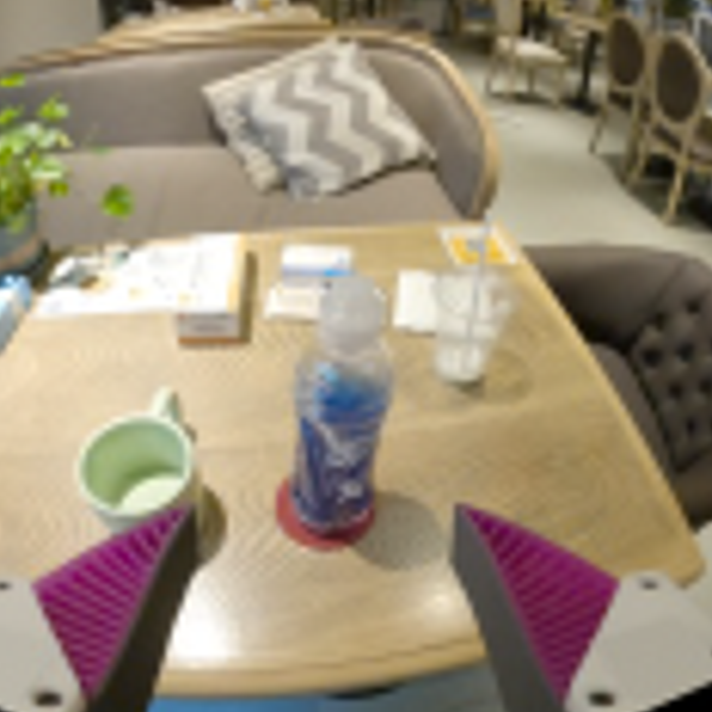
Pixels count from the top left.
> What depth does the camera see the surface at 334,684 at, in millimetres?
360
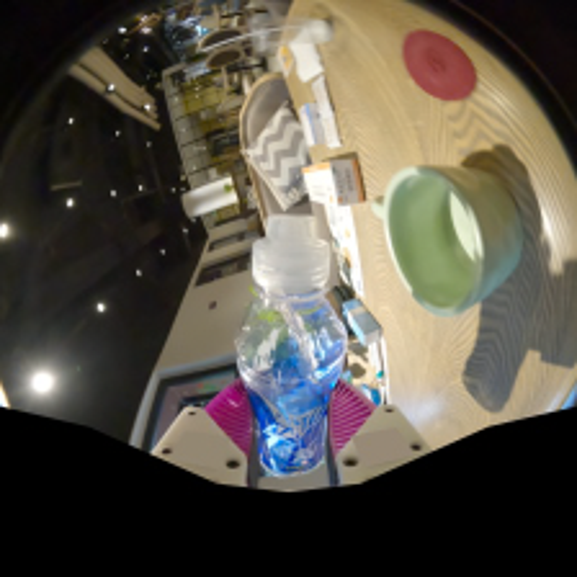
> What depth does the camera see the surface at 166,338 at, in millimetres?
2491
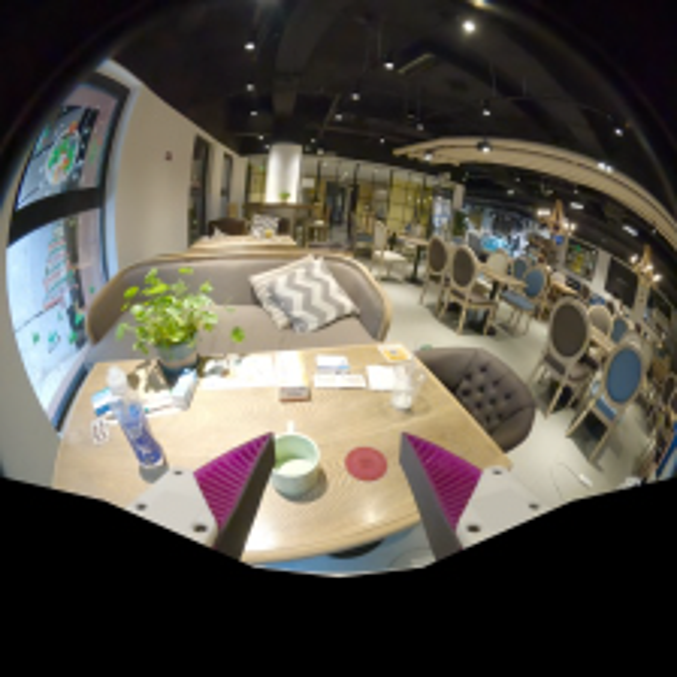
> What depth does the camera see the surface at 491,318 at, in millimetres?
2901
